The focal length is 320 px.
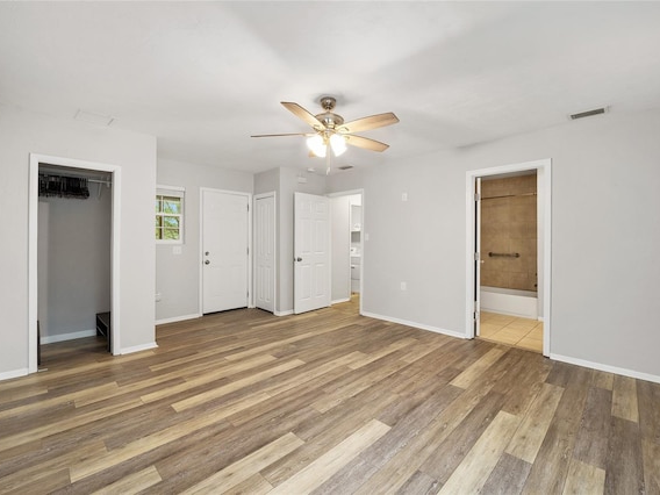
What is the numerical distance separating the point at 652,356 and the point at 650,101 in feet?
7.41

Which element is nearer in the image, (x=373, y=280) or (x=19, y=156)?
(x=19, y=156)

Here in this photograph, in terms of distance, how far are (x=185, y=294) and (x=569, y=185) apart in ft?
17.6

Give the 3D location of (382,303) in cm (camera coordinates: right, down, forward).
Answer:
(85, 90, 512)

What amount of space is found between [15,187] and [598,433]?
5.10 meters

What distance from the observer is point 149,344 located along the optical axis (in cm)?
380

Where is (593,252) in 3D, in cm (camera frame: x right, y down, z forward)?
(264, 5, 318)

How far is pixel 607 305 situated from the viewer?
3112 mm

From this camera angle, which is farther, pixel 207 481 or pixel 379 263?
pixel 379 263

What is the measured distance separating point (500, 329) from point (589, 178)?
232 centimetres

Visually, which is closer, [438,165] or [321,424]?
[321,424]

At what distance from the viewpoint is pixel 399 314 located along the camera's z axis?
4.89m

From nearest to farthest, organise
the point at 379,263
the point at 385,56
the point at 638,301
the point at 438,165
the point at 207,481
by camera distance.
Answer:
the point at 207,481
the point at 385,56
the point at 638,301
the point at 438,165
the point at 379,263

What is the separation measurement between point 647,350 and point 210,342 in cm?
453

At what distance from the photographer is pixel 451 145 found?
4.12 m

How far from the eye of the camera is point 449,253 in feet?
14.0

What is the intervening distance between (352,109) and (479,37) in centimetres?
125

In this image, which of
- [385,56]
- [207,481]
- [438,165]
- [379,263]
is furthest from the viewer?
[379,263]

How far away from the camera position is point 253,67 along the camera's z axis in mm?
2310

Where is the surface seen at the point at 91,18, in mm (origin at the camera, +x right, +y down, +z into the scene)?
(-1339, -1289, 1838)

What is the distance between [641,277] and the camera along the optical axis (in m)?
2.93

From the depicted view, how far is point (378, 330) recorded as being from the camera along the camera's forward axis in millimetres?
4507

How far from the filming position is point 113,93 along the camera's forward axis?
2.73 metres
